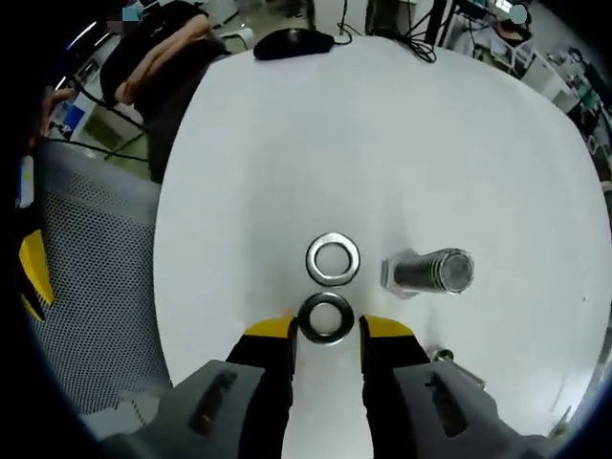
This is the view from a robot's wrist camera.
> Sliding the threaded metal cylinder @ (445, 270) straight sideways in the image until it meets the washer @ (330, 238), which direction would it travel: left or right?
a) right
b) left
b) left
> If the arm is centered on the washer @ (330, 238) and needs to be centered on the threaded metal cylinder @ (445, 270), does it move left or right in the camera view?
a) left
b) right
b) right
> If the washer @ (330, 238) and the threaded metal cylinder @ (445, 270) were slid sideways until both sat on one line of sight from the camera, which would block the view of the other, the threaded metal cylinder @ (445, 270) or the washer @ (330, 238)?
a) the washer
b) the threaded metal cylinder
b) the threaded metal cylinder
